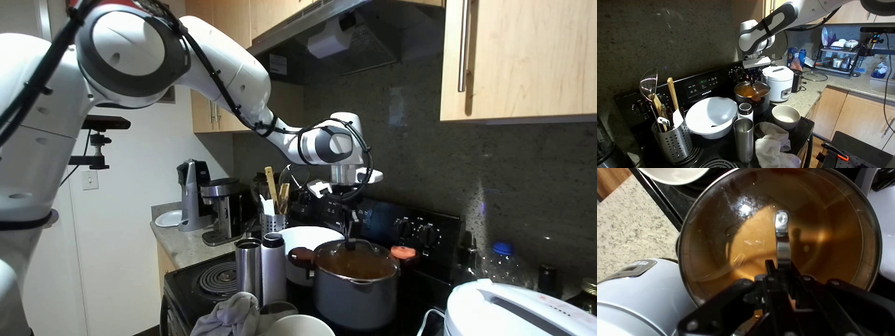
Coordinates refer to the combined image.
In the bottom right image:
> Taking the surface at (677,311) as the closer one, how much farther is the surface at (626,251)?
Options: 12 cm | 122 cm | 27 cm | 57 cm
12 cm
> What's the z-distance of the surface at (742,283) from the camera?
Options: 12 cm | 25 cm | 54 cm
12 cm
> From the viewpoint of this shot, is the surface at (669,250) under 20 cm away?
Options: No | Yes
No
